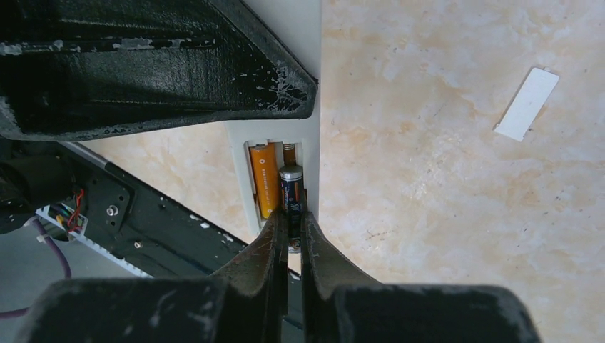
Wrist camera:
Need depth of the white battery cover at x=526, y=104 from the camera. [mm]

275 mm

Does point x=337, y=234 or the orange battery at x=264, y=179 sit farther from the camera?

point x=337, y=234

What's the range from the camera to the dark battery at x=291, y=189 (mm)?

128 mm

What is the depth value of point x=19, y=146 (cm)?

38.3 cm

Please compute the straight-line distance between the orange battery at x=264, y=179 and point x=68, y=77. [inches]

2.8 in

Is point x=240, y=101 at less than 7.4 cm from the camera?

nope

